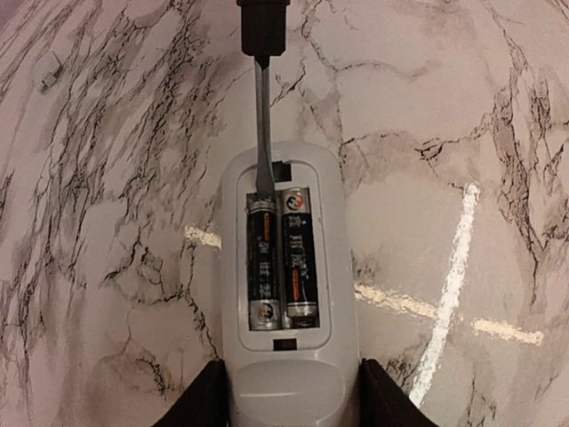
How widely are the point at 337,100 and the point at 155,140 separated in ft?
0.295

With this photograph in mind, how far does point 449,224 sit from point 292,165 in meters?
0.066

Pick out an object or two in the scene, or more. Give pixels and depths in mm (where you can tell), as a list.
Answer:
- remote control [342, 267]: 94 mm
- yellow-handled screwdriver [261, 116]
- marble table [462, 107]: 119 mm

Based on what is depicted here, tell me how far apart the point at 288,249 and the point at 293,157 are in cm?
3.3

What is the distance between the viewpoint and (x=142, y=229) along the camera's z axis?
125mm

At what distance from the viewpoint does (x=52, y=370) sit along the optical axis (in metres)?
0.115

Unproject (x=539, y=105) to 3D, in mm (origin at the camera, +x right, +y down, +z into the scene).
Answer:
(133, -61, 114)

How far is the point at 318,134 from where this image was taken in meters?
0.124

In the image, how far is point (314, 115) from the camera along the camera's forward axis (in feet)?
0.417

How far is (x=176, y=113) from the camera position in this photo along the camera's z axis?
0.452 feet

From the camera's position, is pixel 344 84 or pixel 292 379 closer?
pixel 292 379

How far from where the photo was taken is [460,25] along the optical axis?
13.1 centimetres

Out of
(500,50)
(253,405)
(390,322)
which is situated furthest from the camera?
(500,50)

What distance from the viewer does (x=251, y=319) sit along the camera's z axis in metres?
0.087

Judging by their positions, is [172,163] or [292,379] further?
[172,163]

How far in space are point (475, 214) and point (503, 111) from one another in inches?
2.35

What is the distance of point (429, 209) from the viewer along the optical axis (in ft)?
0.363

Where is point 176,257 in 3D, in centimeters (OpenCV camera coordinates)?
(-4.8, 1.6, 12.0)
